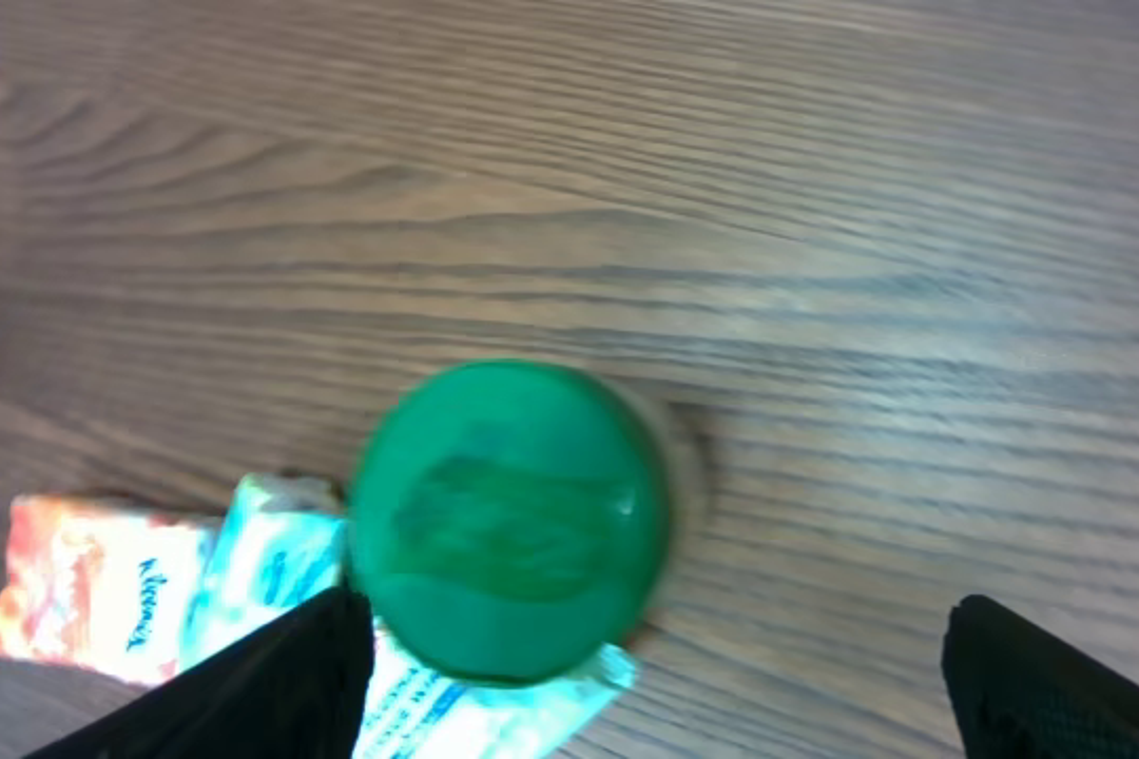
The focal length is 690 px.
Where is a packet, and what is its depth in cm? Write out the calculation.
Pixel: (108, 557)
Endpoints: (82, 666), (116, 501)
Size in the image = √((116 - 82)² + (666 - 501)²) = 168 px
Actual size ≈ 5.1 cm
Depth = focal length · actual size / size in the image = 690 · 5.1 / 168 = 20.9 cm
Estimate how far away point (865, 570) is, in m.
0.201
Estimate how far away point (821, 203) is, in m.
0.213
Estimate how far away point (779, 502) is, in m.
0.208
